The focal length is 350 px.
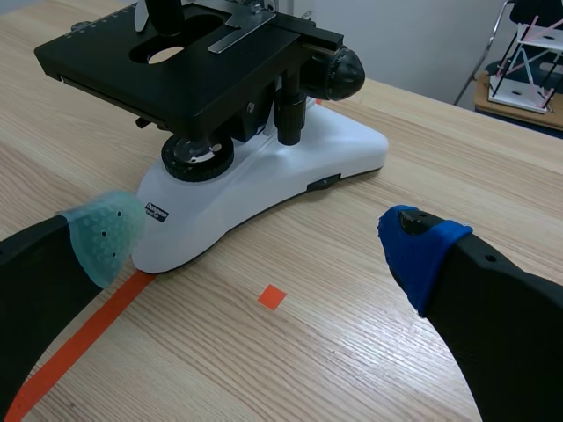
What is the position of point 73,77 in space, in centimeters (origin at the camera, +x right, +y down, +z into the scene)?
(-13.5, -8.3, 21.5)

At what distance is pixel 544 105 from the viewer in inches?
38.60

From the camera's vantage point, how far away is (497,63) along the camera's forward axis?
1134 mm

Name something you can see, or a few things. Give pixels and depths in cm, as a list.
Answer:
- microscope [238,141]: 34.1 cm

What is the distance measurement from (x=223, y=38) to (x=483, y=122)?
1.358 feet

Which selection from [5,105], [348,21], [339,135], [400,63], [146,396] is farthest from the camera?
[400,63]

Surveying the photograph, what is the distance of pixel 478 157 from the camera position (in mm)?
442

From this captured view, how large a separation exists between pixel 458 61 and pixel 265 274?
1.37m

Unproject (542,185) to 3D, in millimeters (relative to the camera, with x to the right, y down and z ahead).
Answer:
(310, -28, 413)

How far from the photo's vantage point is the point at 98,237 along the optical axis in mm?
102

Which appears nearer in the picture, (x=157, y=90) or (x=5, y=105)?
(x=157, y=90)

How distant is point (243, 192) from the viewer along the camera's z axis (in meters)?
0.33

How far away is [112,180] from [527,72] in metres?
1.08

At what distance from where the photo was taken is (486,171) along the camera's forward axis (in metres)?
0.43

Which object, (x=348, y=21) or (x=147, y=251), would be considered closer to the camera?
(x=147, y=251)

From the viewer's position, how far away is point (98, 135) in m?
0.45

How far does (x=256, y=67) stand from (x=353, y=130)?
0.650 ft

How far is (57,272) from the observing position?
89mm
